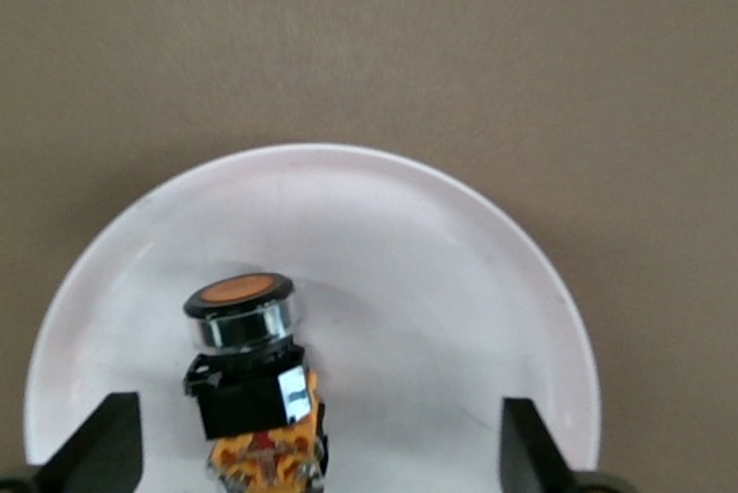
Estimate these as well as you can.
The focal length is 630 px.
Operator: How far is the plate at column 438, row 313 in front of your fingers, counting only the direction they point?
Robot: 5.1 centimeters
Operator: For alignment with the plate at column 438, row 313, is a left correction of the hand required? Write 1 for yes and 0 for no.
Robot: 0
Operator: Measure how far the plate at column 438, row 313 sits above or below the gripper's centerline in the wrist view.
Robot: Up by 1.0 centimeters
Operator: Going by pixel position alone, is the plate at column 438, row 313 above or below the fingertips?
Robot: Above
